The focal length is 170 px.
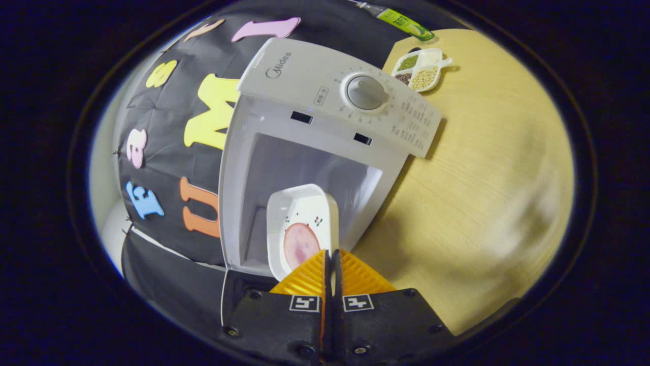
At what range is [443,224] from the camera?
0.490 feet

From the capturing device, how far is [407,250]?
0.610ft

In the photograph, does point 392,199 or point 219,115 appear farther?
point 219,115

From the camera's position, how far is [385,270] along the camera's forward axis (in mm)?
207

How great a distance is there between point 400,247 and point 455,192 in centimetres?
11.5

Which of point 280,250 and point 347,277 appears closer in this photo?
point 347,277

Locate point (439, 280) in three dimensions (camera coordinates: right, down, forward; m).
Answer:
(0.129, 0.122, 0.121)

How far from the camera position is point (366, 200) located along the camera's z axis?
23.9 cm

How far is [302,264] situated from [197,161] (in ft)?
2.169

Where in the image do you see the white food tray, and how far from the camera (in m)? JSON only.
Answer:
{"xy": [302, 229], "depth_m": 0.198}

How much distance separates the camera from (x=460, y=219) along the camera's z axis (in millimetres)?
129

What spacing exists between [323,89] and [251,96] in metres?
0.065

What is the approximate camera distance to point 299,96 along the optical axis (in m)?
0.117

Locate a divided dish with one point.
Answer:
(422, 70)

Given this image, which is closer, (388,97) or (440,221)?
(388,97)

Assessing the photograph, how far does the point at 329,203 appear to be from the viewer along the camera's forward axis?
0.496 ft

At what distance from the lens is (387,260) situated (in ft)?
0.700

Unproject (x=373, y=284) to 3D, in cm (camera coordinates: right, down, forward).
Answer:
(3.0, 7.1, 8.3)

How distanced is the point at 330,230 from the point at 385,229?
13.9 cm
